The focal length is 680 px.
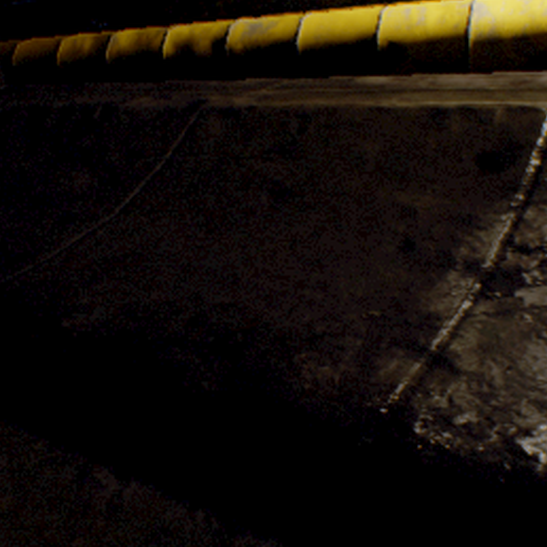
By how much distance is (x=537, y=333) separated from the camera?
1446 mm

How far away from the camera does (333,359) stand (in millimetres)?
1430

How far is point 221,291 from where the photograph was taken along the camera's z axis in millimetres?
1765

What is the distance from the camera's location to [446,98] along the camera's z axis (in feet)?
7.71

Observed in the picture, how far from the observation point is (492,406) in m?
1.25

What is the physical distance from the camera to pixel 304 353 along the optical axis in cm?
146

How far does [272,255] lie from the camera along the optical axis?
190 centimetres

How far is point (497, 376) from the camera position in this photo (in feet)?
4.38

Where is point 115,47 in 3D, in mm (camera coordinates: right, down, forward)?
(-1138, -1588, 4723)

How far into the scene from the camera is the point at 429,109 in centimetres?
221
